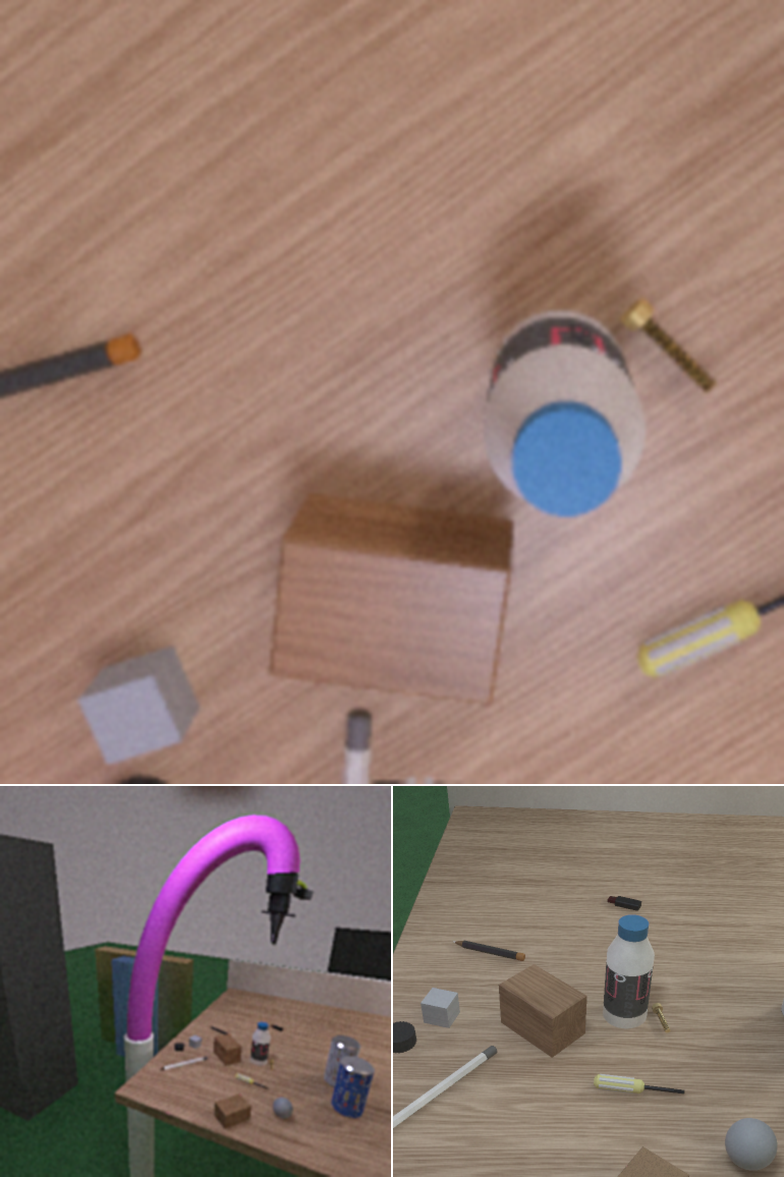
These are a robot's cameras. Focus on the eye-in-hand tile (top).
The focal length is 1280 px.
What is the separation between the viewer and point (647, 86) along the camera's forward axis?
43.5 cm

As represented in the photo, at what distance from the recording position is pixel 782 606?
460 millimetres

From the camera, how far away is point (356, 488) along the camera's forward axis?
0.48 m

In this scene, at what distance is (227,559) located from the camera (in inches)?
19.22

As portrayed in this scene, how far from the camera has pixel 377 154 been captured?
17.72 inches

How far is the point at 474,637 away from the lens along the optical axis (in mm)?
426

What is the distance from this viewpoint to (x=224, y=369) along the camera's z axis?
47.3 cm

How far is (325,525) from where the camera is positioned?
1.455 ft

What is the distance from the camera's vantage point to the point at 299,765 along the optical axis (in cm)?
50.3
